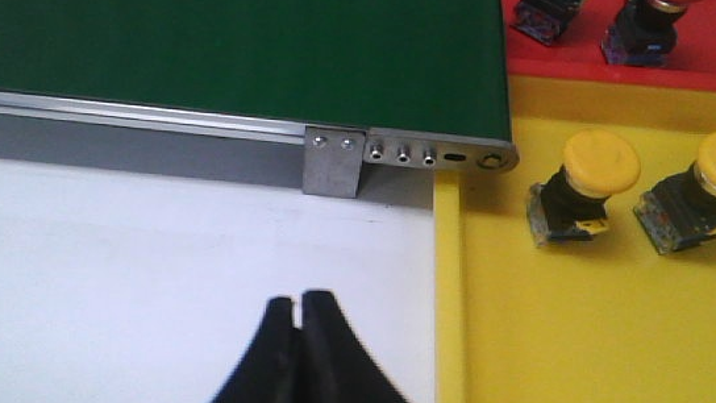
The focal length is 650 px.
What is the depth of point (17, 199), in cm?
40.0
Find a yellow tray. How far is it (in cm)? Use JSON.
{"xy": [578, 348], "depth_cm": 35.1}
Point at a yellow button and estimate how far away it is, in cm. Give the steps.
Location: (602, 162)
Edges: (601, 129), (601, 196)
Span in the image = 196 - 129 = 67 px
Physical span ≈ 3.6 cm
Distance = focal length · physical span / span in the image = 650 · 3.6 / 67 = 34.9 cm
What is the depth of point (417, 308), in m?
0.36
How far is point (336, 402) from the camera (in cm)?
7.8
